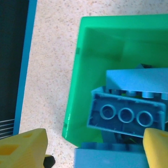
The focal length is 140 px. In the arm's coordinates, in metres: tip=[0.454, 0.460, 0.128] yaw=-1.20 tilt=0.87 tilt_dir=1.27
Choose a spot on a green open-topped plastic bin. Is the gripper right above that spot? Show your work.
Green open-topped plastic bin: pixel (85, 66)
Where the gripper would land: (123, 124)
Offset right in the image ≈ -0.047 m
Offset up in the image ≈ 0.054 m
Image right, in the arm's axes = (cos(yaw), sin(yaw)) = (cos(-1.20), sin(-1.20)) = (0.362, -0.932)
Image up, in the arm's axes = (-sin(yaw), cos(yaw)) = (0.932, 0.362)
Move = offset right · image right + offset up · image up = -0.047 · (0.362, -0.932) + 0.054 · (0.932, 0.362) = (0.033, 0.063) m
Target = tip + move = (0.454, 0.460) + (0.033, 0.063) = (0.487, 0.523) m
Length of the move = √(0.033² + 0.063²) = 0.071 m
Lined up (within 0.02 m)? 0.071 ≥ 0.02, so no
